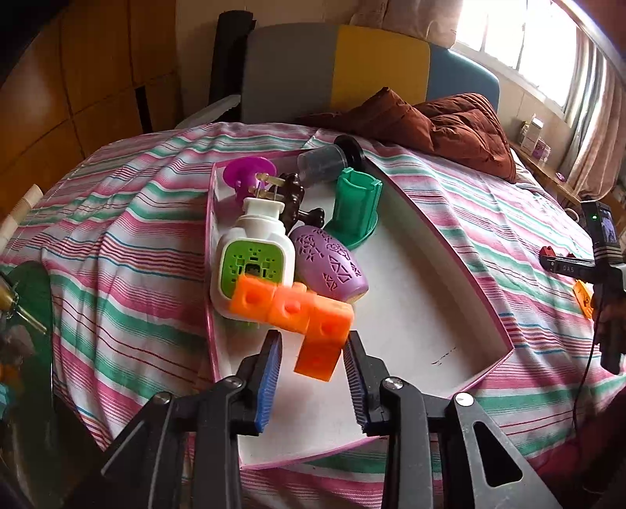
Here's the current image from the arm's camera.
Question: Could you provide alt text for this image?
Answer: A robotic gripper reaches toward a tray of assorted colourful objects on a bed in a sunlit room.

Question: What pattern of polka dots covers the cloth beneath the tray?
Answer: The cloth is not polka-dotted; it is striped.

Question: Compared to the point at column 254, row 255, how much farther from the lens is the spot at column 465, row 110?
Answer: About 325 millimetres.

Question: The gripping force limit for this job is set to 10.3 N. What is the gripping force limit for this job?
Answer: The gripping force limit is 10.3 N.

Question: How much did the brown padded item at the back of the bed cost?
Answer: The photo does not show its price, so I cannot tell.

